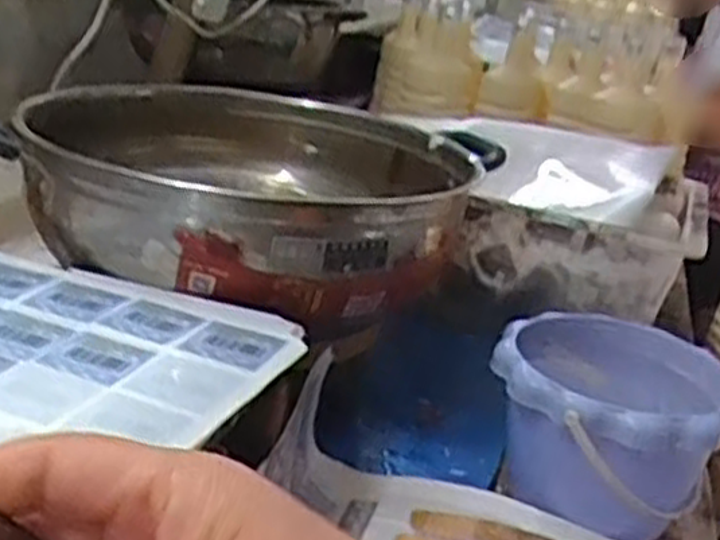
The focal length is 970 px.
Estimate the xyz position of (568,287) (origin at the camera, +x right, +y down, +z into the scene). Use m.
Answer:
(0.189, 0.016, 0.889)

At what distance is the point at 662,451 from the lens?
0.576 meters

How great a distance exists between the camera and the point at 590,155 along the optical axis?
3.898 feet

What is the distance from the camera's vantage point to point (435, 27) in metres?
1.372

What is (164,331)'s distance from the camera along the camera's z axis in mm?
525

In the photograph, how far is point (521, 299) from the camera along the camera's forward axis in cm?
90.9

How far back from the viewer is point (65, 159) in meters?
0.573

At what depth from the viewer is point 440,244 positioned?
2.061 ft

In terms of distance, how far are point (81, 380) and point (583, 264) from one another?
0.525m

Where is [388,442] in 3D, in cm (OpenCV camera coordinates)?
(2.1, 12.6, 70.7)

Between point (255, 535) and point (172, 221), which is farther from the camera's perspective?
point (172, 221)

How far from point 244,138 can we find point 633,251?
363 mm

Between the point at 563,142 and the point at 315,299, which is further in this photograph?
the point at 563,142

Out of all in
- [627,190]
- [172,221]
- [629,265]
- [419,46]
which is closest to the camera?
[172,221]

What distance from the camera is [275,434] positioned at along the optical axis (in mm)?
510

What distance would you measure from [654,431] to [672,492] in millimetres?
52

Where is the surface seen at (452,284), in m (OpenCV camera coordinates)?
(0.088, 0.014, 0.923)

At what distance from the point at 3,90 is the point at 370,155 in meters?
0.662

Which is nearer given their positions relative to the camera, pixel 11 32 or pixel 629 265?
pixel 629 265

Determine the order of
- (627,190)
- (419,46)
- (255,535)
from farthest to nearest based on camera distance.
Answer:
(419,46), (627,190), (255,535)

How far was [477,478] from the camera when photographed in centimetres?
68.2

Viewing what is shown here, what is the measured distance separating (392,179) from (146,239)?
294 millimetres

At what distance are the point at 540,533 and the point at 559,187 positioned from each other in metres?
0.565
